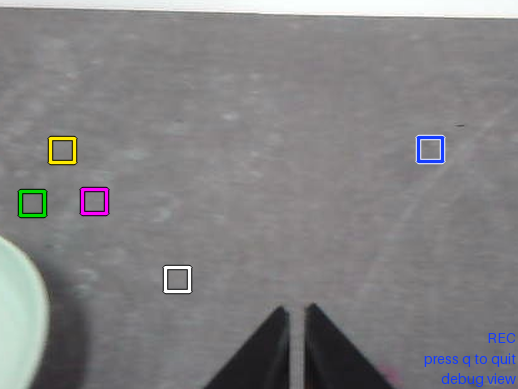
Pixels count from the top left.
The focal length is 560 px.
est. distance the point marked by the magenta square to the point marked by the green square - 38 mm
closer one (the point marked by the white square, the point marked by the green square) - the point marked by the white square
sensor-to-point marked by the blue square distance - 420 mm
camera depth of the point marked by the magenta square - 367 mm
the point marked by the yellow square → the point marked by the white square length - 170 mm
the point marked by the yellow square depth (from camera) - 421 mm
